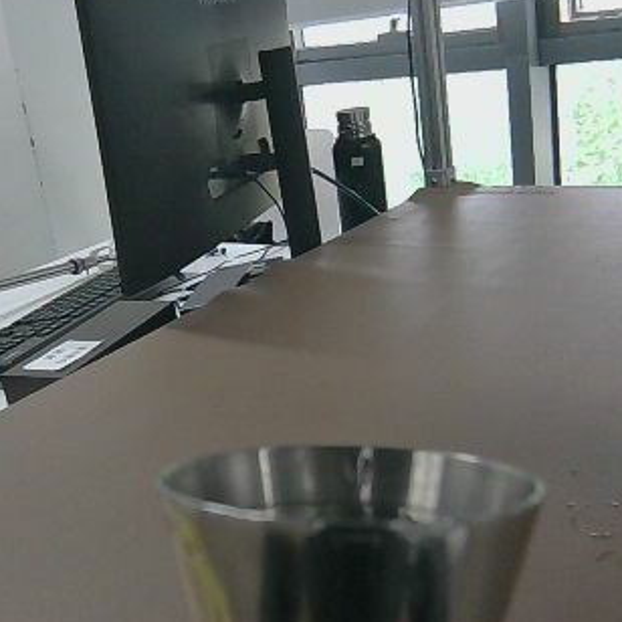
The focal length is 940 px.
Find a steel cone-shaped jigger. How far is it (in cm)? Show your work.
Position in the image: (348, 572)
Edge pixels: (196, 620), (499, 620)
Apparent size = 499 − 196 = 303 px
Actual size ≈ 3.4 cm
Distance from the camera = focal length × actual size ÷ apparent size = 940 × 3.4 ÷ 303 = 10.5 cm
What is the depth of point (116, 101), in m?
0.886
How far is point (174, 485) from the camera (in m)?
0.124
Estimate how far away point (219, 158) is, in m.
1.087
